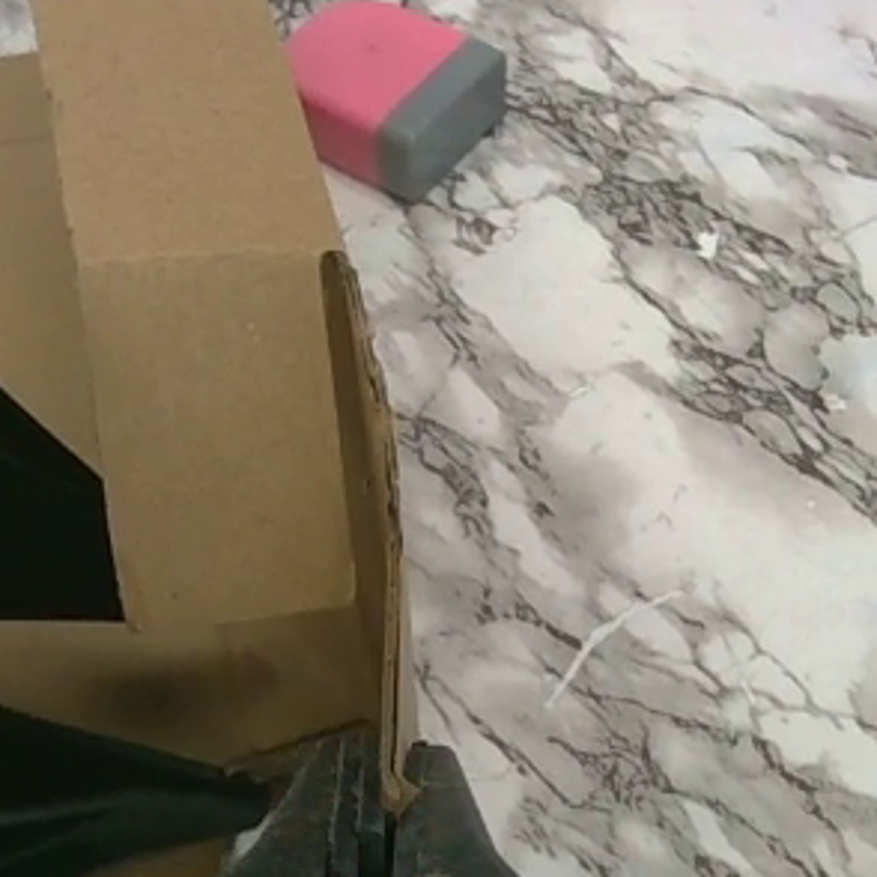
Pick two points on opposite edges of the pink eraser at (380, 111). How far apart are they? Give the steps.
Physical size ≈ 4.6 cm
Edge pixels: (351, 175), (426, 15)
Size in the image = sqrt((426 - 351)^2 + (175 - 15)^2) = 177 px
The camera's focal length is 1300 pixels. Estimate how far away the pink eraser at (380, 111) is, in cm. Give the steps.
Distance from the camera = focal length * physical size / size in the image = 1300 * 4.6 / 177 = 33.8 cm
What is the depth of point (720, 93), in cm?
35.1
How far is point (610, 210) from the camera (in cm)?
33.0
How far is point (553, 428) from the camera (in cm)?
29.8
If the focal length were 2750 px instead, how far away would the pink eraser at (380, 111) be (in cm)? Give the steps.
Distance from the camera = focal length * physical size / size in the image = 2750 * 4.6 / 177 = 71.5 cm
